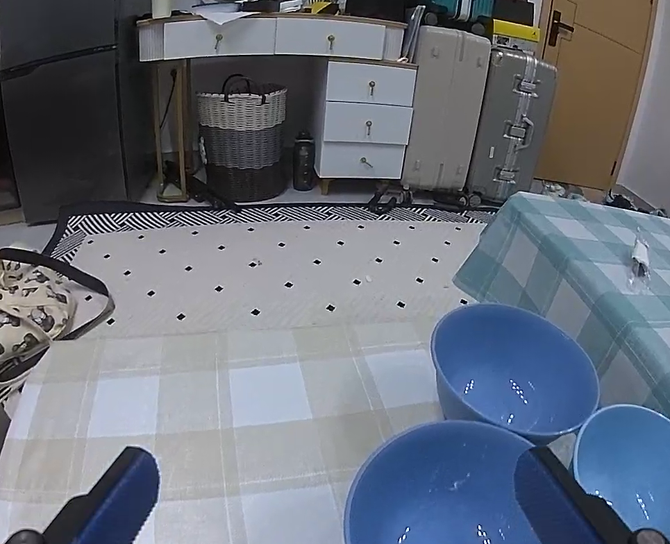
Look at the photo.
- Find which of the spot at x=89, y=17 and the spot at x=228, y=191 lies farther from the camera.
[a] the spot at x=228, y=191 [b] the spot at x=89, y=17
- [a]
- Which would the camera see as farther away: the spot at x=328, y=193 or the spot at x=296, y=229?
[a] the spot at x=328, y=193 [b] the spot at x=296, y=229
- [a]
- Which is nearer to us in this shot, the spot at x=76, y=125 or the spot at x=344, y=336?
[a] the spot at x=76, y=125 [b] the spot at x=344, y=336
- [b]
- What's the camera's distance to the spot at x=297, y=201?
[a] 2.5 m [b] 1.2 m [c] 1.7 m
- [c]
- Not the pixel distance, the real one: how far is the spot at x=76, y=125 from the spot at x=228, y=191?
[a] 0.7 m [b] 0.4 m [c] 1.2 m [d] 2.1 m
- [a]
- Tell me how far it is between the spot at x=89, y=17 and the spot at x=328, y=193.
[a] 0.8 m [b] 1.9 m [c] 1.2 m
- [c]
